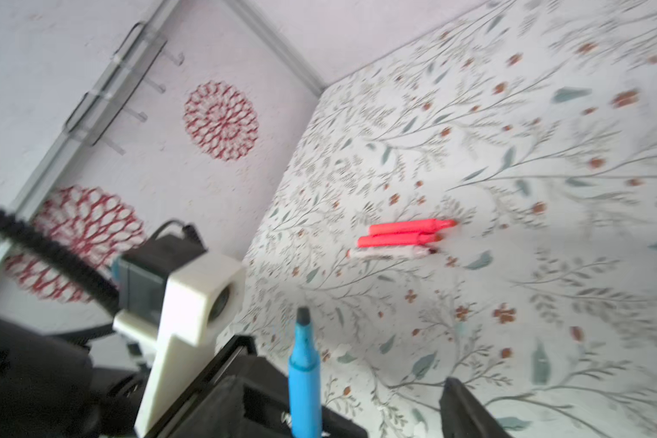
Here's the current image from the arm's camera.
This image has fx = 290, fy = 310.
Measured from the camera, the parallel blue pen at pixel (303, 373) is 0.12 m away.
The separation between the fingertips and the red pen cap at pixel (426, 225) measures 0.25 m.
The white pen at pixel (383, 252) sits 0.26 m from the gripper's fingertips.
For alignment with the parallel blue pen at pixel (303, 373), the direction of travel is left.
